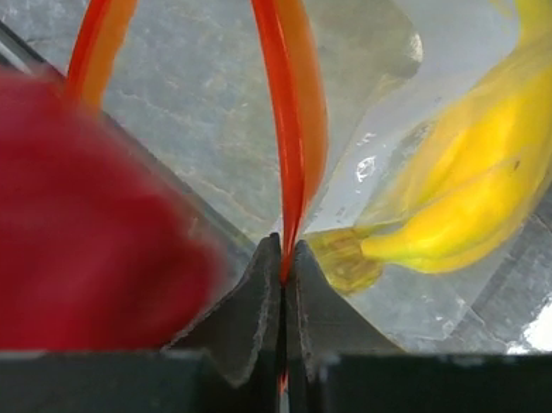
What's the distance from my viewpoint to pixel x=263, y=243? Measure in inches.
Its depth is about 5.6 inches.
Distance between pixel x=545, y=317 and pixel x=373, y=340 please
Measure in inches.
Best guess: 11.5 inches.
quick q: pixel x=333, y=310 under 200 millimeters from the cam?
yep
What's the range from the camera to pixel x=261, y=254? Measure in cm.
It's about 13.1 centimeters away.
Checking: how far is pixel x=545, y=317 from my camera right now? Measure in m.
I'd say 0.330 meters.
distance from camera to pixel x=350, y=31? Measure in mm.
Depth: 370 millimeters.
